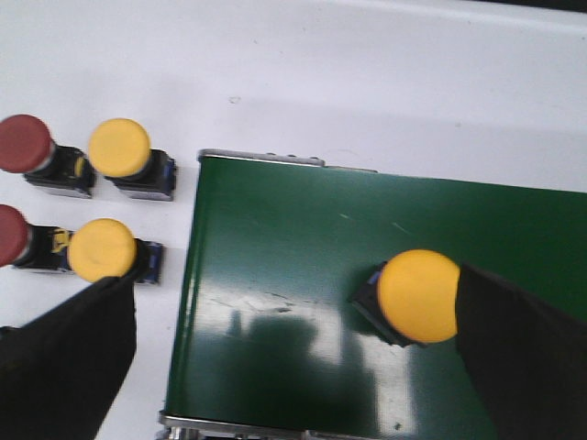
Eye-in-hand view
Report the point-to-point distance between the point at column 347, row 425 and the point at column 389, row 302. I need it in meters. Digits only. 0.085
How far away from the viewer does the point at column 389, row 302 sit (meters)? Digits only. 0.201
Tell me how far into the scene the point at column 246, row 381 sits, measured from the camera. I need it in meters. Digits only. 0.246
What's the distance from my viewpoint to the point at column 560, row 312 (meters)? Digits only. 0.076
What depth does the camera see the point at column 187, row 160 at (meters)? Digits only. 0.351
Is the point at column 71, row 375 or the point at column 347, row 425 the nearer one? point at column 71, row 375
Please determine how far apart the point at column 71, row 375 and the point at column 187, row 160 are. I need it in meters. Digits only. 0.288
